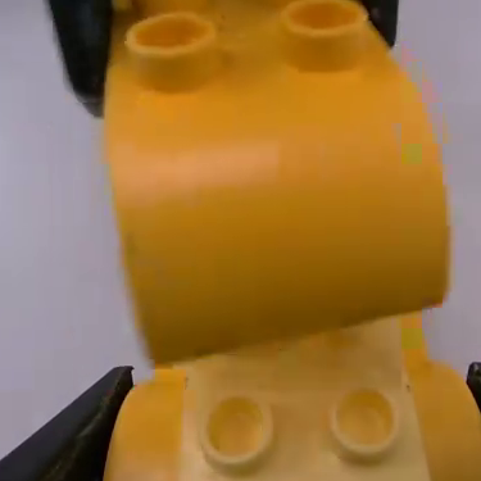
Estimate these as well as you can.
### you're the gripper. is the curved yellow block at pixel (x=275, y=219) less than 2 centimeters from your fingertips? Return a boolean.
False

